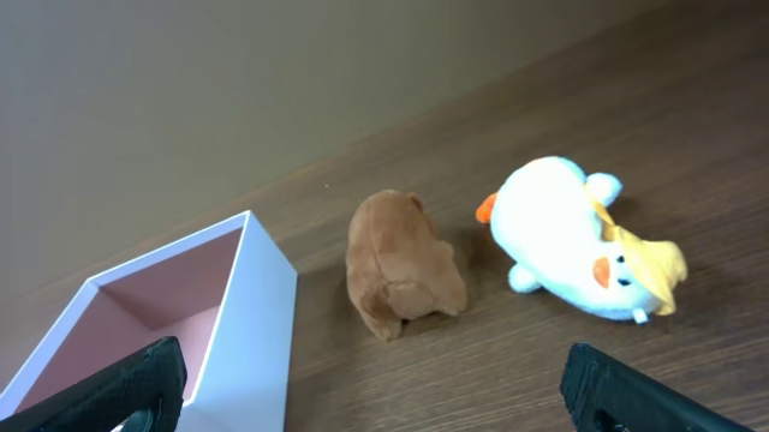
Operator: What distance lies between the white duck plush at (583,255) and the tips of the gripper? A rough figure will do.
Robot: Close to 19 cm.
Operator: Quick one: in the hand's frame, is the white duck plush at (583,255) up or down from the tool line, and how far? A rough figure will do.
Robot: Move 5 cm down.
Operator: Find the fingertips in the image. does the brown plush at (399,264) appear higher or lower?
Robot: The brown plush at (399,264) is higher in the image.
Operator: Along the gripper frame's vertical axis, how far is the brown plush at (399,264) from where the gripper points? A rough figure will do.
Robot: Shift 7 cm down.
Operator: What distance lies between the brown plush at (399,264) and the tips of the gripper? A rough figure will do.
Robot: Close to 17 cm.
